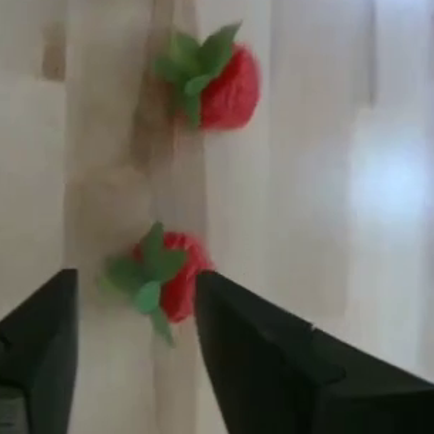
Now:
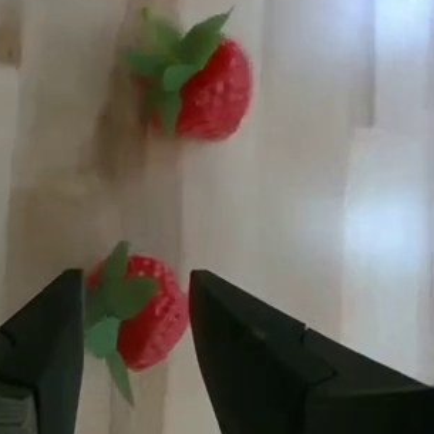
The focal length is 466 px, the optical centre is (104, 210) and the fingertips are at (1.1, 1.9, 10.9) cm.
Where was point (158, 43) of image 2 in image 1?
[179, 53]
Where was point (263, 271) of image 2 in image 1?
[278, 237]
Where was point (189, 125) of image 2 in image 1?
[209, 122]
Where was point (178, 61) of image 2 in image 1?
[197, 72]
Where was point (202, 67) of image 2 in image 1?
[217, 75]
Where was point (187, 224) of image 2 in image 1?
[211, 201]
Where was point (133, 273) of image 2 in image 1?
[167, 247]
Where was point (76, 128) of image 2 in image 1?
[114, 128]
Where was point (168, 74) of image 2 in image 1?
[189, 84]
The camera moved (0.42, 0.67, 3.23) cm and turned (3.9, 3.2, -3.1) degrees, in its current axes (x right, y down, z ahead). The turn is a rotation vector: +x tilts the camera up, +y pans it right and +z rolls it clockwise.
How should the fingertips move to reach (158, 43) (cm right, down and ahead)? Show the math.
In image 1: (179, 53)
Lens distortion: small
With the camera's turn undone = (179, 53) rotated by (-3.9, -3.2, 3.1) degrees = (159, 92)
Shift in y = 92 - 43 = 49 px
Pixels from centre = 92 - 210 = -118 px
Depth = (focal length × move down - pixels from centre × move ahead) / shift = (466 × 0.67 - (-118) × 3.23) / 49 = (312.22 - (-381.14)) / 49 = 693.36 / 49 = 14.2 cm
Right of the camera = (x - centre x) × depth / focal length = (158 - 104) × 14.2 / 466 = 1.6 cm
Down from the camera = (y - centre y) × depth / focal length = (43 - 210) × 14.2 / 466 = -5.1 cm
Offset = (right, down, depth) - fingertips = (1.6, -5.1, 14.2) - (1.1, 1.9, 10.9) = (0.5, -7.0, 3.3) cm
Between the fingers? no
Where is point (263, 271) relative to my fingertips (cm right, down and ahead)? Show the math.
In image 1: (278, 237)
Lens distortion: small
With the camera's turn undone = (278, 237) rotated by (-3.9, -3.2, 3.1) degrees = (247, 277)
Shift in x = 247 - 263 = -16 px
Pixels from centre = 247 - 104 = 143 px
Depth = (focal length × move right - pixels from centre × move ahead) / shift = (466 × 0.42 - 143 × 3.23) / (-16) = (195.72 - 461.89) / (-16) = -266.17 / (-16) = 16.6 cm
Right of the camera = (x - centre x) × depth / focal length = (263 - 104) × 16.6 / 466 = 5.7 cm
Down from the camera = (y - centre y) × depth / focal length = (271 - 210) × 16.6 / 466 = 2.2 cm
Offset = (right, down, depth) - fingertips = (5.7, 2.2, 16.6) - (1.1, 1.9, 10.9) = (4.6, 0.3, 5.7) cm
Between the fingers? no
